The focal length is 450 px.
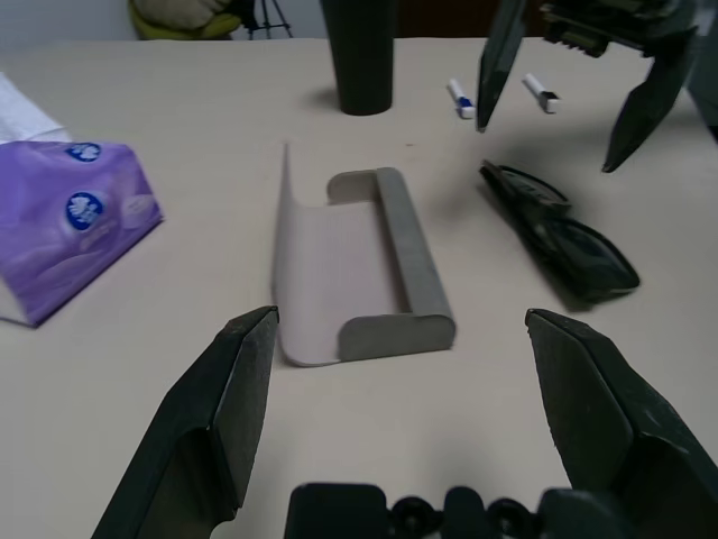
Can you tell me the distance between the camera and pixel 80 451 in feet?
0.63

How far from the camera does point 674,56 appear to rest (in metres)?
0.22

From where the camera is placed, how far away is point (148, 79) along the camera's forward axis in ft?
2.21

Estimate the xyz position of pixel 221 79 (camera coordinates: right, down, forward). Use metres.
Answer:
(-0.205, -0.283, 0.639)

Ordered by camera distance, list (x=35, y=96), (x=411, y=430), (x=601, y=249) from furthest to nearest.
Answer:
(x=35, y=96)
(x=601, y=249)
(x=411, y=430)

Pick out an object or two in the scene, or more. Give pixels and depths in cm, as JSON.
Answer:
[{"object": "case", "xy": [359, 265], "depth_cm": 27.5}]

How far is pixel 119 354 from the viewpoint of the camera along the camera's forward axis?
234mm

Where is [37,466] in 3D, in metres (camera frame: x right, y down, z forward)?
(-0.140, 0.084, 0.187)

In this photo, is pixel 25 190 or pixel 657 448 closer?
pixel 657 448

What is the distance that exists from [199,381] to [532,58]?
0.64m

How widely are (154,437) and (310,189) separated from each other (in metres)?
0.30

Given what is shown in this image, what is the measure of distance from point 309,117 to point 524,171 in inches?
9.76

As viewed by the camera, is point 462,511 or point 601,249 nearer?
point 462,511

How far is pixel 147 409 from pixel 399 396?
0.12m

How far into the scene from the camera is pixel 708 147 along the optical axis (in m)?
0.35

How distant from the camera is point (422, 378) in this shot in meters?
0.20

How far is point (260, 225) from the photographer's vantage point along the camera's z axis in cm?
32.1

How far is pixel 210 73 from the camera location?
0.67 meters
